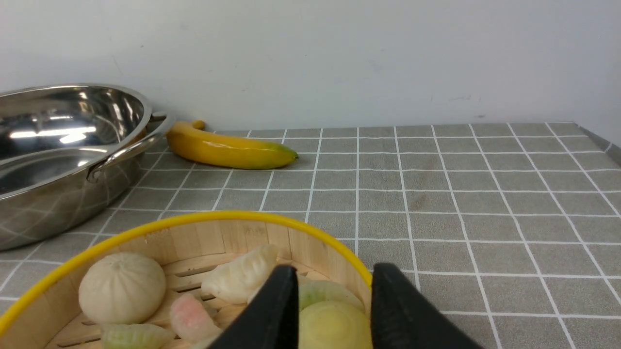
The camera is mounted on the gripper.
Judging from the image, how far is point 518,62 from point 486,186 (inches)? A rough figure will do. 7 inches.
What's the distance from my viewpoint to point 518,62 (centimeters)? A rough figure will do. 53 centimeters.
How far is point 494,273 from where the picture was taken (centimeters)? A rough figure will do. 35 centimeters.
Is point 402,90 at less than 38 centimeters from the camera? Nope.
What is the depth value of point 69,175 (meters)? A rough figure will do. 0.38 meters.
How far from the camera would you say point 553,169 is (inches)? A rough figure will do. 19 inches.
